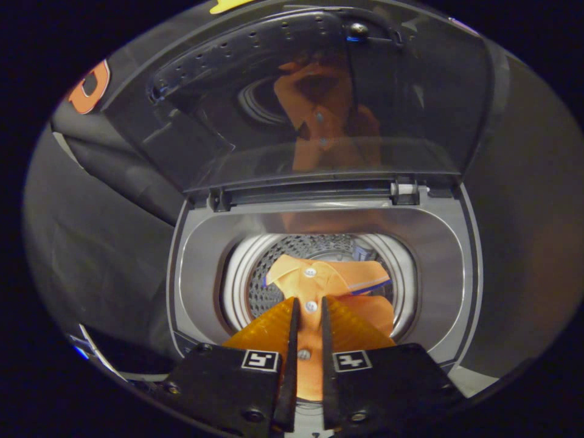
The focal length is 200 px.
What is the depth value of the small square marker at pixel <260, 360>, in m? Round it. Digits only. 0.06
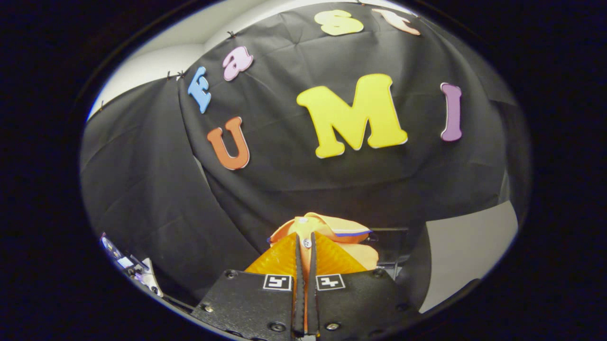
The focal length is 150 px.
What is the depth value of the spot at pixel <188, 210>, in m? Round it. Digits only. 0.68
